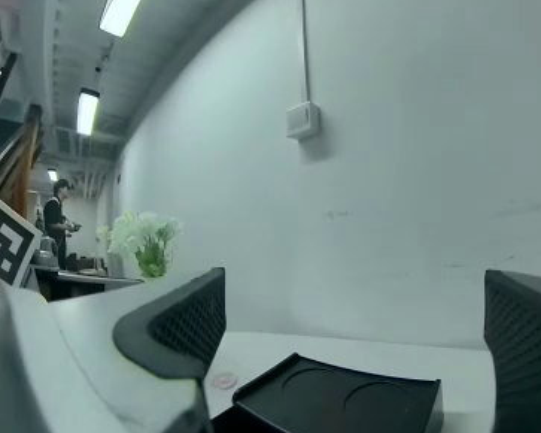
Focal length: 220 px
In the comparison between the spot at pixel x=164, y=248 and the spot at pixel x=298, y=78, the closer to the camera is the spot at pixel x=164, y=248.
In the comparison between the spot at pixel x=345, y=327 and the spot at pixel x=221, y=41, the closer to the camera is the spot at pixel x=345, y=327.
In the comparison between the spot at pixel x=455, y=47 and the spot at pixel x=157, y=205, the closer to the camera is the spot at pixel x=455, y=47.
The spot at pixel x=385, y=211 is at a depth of 46.0 cm.
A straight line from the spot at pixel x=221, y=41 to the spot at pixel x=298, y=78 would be 84.8 cm long.
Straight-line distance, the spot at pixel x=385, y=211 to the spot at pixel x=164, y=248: 50.6 cm.
